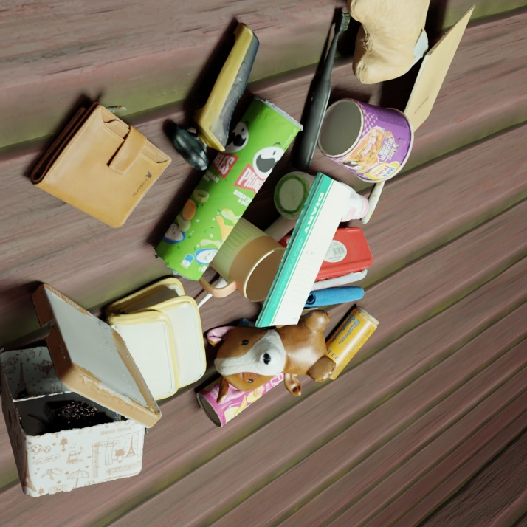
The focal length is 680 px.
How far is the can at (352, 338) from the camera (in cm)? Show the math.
Endpoints: (377, 320), (329, 379)
Physical size ≈ 14.9 cm
Size in pixels = √((377 − 329)² + (379 − 320)²) = 76 px
Distance = focal length × physical size / size in pixels = 680 × 14.9 / 76 = 133.3 cm
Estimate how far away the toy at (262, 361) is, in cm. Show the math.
Endpoints: (206, 339), (330, 320)
Physical size ≈ 19.6 cm
Size in pixels = √((330 − 206)² + (339 − 320)²) = 125 px
Distance = focal length × physical size / size in pixels = 680 × 19.6 / 125 = 106.6 cm
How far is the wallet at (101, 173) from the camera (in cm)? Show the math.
Endpoints: (58, 135), (141, 199)
Physical size ≈ 11.2 cm
Size in pixels = √((141 − 58)² + (199 − 135)²) = 105 px
Distance = focal length × physical size / size in pixels = 680 × 11.2 / 105 = 72.5 cm
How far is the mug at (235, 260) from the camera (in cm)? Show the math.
Endpoints: (252, 223), (200, 303)
Physical size ≈ 12.6 cm
Size in pixels = √((252 − 200)² + (303 − 223)²) = 95 px
Distance = focal length × physical size / size in pixels = 680 × 12.6 / 95 = 90.2 cm
